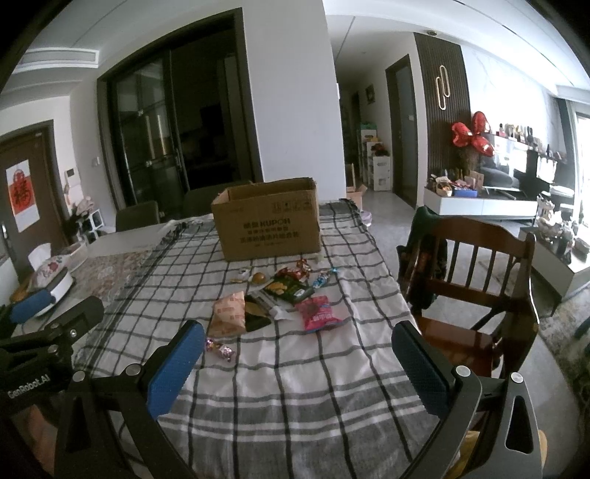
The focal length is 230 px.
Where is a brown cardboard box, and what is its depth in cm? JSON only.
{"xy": [261, 220], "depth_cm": 49.1}
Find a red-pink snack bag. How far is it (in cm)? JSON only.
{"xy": [316, 310], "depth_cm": 34.1}
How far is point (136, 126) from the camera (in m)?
1.446
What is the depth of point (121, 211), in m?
1.002
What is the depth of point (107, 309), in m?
0.407
